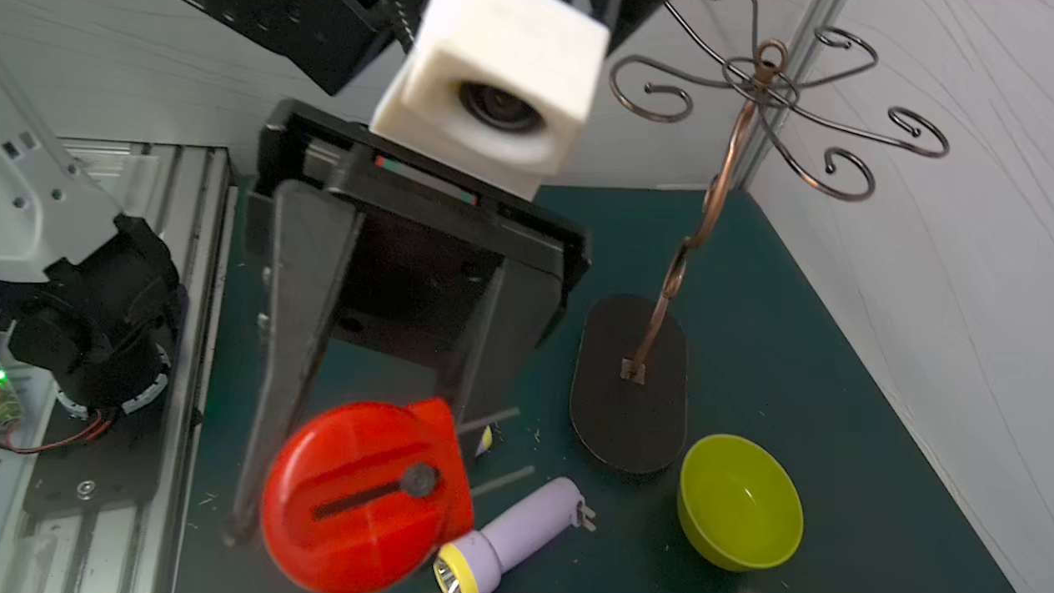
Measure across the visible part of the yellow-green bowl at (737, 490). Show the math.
Real span ≈ 11.3 cm
Edges: (678, 503), (800, 503)
Span in pixels = 800 - 678 = 122 px
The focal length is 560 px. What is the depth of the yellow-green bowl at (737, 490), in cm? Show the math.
Depth = focal length · real span / span in pixels = 560 · 11.3 / 122 = 51.9 cm
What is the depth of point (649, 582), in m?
0.479
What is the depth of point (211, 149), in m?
0.658
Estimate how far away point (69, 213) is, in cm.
33.9
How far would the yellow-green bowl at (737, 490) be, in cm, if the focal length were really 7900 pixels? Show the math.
Depth = focal length · real span / span in pixels = 7900 · 11.3 / 122 = 731.7 cm
